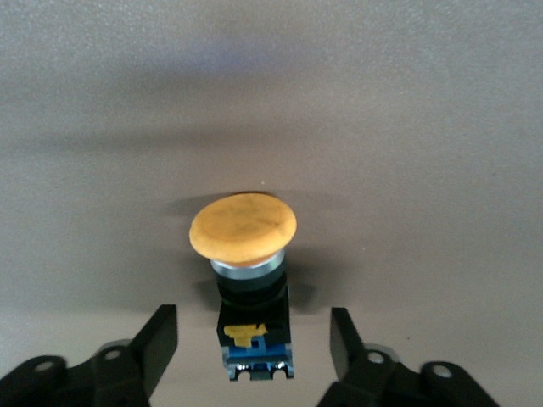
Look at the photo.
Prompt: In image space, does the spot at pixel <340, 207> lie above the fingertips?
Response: yes

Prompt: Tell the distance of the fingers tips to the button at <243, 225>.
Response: ~3.0 in

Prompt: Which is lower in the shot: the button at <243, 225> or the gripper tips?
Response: the gripper tips

